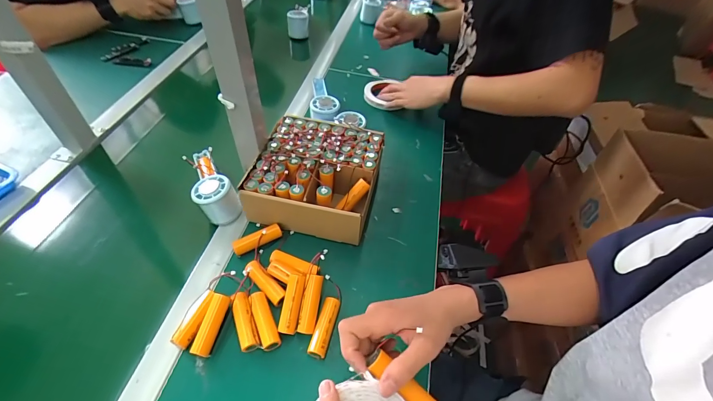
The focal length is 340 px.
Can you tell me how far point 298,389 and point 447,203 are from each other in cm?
57.4

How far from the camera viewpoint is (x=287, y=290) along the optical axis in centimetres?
43.5

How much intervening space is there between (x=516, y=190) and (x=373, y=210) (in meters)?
0.507

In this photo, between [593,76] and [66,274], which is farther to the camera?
[66,274]

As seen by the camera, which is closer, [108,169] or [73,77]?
[108,169]

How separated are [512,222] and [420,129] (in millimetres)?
433

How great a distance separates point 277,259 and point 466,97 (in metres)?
0.440

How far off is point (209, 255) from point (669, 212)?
2.421 feet

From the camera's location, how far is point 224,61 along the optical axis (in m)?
0.429

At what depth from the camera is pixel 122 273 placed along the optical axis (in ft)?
3.349

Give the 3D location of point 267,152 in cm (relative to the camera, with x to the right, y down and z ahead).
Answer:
(-14.0, -7.4, 54.0)

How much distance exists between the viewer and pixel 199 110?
125.5cm

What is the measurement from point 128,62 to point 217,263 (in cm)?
62.5

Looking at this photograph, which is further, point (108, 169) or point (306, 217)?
point (108, 169)

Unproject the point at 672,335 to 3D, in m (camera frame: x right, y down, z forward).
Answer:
(0.243, 0.104, 0.264)

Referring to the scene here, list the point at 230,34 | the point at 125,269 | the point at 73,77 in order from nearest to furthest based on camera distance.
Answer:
the point at 230,34
the point at 73,77
the point at 125,269

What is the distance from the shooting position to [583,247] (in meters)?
0.755

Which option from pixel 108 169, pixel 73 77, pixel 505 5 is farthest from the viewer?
pixel 73 77

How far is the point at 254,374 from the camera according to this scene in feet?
1.317

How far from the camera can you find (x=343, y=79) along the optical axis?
2.778ft

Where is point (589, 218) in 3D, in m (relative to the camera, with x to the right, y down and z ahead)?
(0.511, 0.039, 0.754)

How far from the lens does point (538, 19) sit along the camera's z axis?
0.595m

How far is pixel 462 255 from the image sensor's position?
39.0 cm
